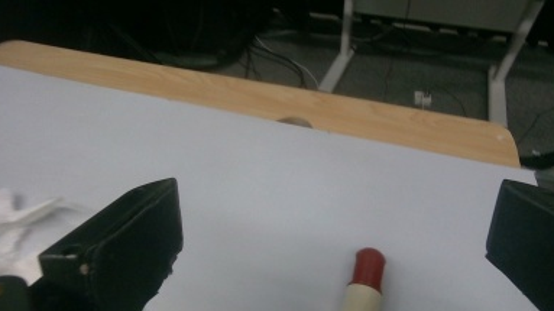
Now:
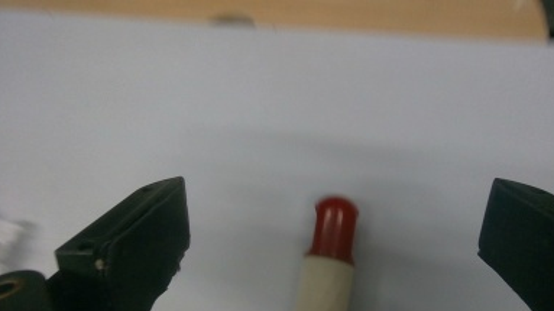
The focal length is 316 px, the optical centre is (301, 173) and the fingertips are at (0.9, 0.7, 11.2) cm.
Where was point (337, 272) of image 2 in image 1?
[371, 295]
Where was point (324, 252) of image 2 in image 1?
[362, 281]
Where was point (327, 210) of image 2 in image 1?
[365, 254]
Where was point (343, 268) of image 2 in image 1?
[375, 293]
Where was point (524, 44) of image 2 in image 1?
[503, 164]
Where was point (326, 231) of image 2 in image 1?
[364, 268]
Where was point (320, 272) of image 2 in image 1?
[359, 293]
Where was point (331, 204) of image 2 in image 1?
[368, 251]
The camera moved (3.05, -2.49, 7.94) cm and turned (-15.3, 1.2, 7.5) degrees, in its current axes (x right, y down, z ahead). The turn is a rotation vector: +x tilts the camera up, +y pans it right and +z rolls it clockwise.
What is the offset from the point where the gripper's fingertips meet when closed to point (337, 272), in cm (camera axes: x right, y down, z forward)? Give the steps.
Match in image 1: (371, 295)
Lens distortion: small
Without the rotation = (371, 295) rotated by (15.3, -1.2, -7.5) degrees = (369, 196)
Parallax in y = 196 - 272 = -76 px
Pixels from centre = 196 - 173 = 23 px
Depth = (focal length * move down - pixels from centre * move ahead) / parallax = (316 * (-2.49) - 23 * 7.94) / (-76) = (-786.84 - 182.62) / (-76) = -969.46 / (-76) = 12.8 cm
Right of the camera = (x - centre x) * depth / focal length = (337 - 301) * 12.8 / 316 = 1.5 cm
Down from the camera = (y - centre y) * depth / focal length = (272 - 173) * 12.8 / 316 = 4.0 cm
Offset = (right, down, depth) - fingertips = (1.5, 4.0, 12.8) - (0.9, 0.7, 11.2) = (0.6, 3.3, 1.6) cm
Between the fingers? no
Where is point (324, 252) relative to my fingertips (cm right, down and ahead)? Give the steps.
Match in image 1: (362, 281)
Lens distortion: small
Without the rotation = (362, 281) rotated by (15.3, -1.2, -7.5) degrees = (360, 185)
Parallax in y = 185 - 252 = -67 px
Pixels from centre = 185 - 173 = 12 px
Depth = (focal length * move down - pixels from centre * move ahead) / parallax = (316 * (-2.49) - 12 * 7.94) / (-67) = (-786.84 - 95.28) / (-67) = -882.12 / (-67) = 13.2 cm
Right of the camera = (x - centre x) * depth / focal length = (324 - 301) * 13.2 / 316 = 1.0 cm
Down from the camera = (y - centre y) * depth / focal length = (252 - 173) * 13.2 / 316 = 3.3 cm
Offset = (right, down, depth) - fingertips = (1.0, 3.3, 13.2) - (0.9, 0.7, 11.2) = (0.1, 2.6, 2.0) cm
Between the fingers? no
